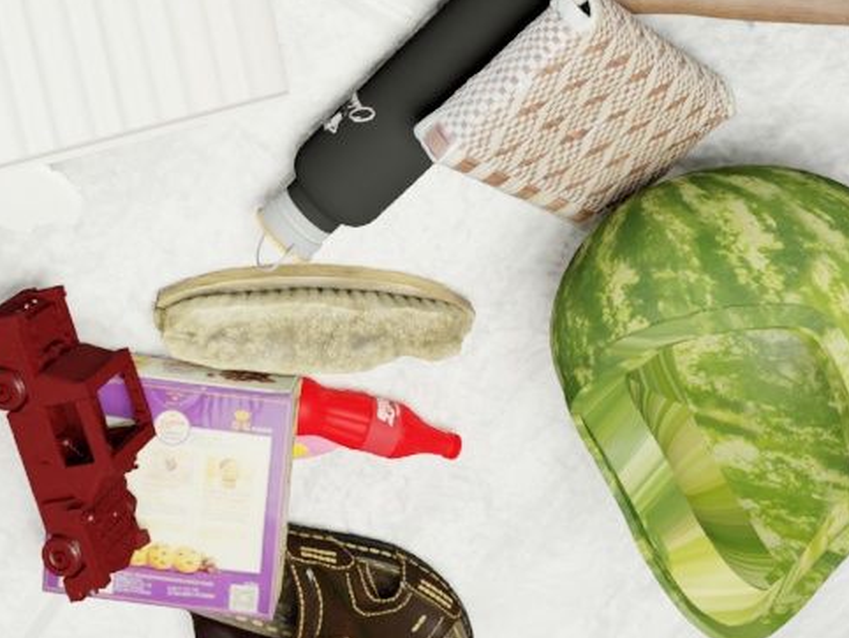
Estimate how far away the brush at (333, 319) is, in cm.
97.4
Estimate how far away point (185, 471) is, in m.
0.954
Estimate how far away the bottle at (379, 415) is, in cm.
101.7
